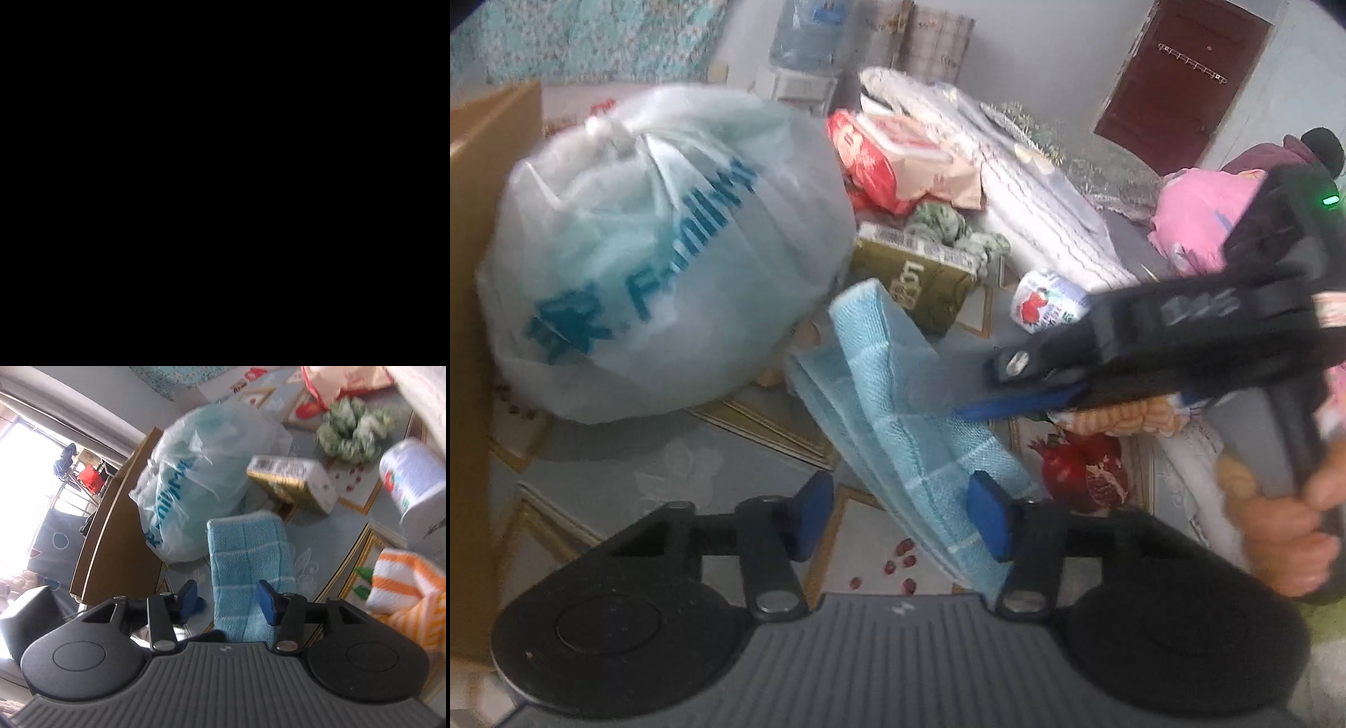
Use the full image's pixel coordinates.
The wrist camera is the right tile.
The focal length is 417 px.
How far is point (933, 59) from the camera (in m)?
1.362
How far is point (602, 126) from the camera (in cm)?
13.6
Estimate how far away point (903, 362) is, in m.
0.145
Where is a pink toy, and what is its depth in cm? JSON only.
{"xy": [1201, 213], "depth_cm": 47.0}
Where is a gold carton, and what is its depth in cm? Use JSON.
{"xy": [921, 281], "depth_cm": 23.7}
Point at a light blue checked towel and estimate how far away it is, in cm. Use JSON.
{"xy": [899, 415], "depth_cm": 14.0}
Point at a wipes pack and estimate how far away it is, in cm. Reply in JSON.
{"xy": [899, 157], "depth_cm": 34.3}
